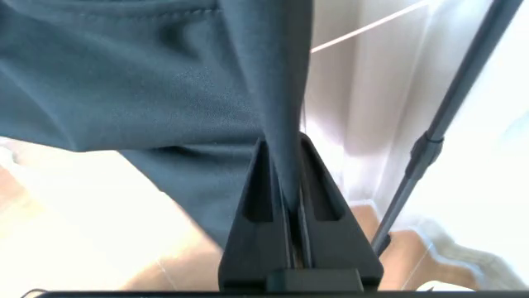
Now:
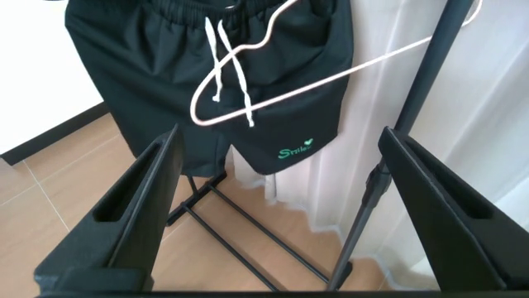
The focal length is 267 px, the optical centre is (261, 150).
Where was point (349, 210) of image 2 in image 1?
[387, 181]
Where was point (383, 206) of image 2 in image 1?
[426, 177]
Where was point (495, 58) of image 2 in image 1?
out of view
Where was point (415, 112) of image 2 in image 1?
[475, 67]
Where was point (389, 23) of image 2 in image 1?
out of view
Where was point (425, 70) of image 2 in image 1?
[493, 11]
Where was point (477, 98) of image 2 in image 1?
out of view
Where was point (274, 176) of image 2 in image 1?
hidden
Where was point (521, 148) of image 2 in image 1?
out of view
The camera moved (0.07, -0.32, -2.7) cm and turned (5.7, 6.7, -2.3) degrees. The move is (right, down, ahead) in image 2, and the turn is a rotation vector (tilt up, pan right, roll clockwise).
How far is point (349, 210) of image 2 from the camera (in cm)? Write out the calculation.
Same point in image 1: (387, 181)
Lens distortion: small
Corrected for the turn = (387, 181) rotated by (-5.7, -6.7, 2.3) degrees = (351, 211)
Shift in x = 351 - 349 = 2 px, too small to triangulate
Estimated depth ≈ 113.8 cm
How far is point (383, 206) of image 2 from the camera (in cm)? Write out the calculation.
Same point in image 1: (426, 177)
Lens distortion: small
Corrected for the turn = (426, 177) rotated by (-5.7, -6.7, 2.3) degrees = (386, 207)
Shift in x = 386 - 383 = 3 px, too small to triangulate
Estimated depth ≈ 92.0 cm
